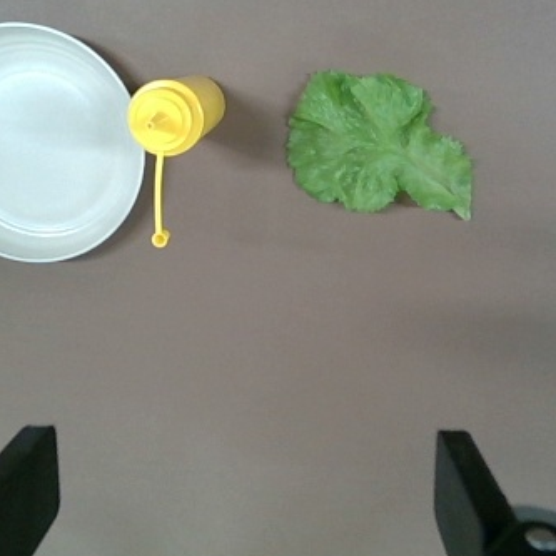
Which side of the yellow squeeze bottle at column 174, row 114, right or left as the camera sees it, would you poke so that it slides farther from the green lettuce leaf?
Right.
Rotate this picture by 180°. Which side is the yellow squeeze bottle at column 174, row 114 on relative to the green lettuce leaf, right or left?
Right.
